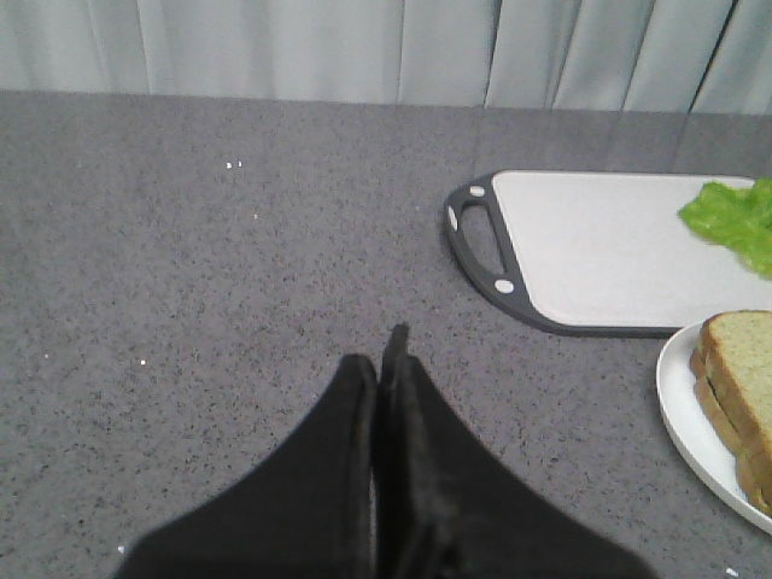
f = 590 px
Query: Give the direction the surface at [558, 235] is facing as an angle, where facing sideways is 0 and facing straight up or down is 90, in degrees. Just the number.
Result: 89
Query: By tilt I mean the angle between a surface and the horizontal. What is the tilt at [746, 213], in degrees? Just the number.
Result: 9
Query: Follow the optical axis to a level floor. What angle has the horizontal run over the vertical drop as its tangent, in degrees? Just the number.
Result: 49
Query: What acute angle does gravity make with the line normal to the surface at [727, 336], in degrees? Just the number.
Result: 2
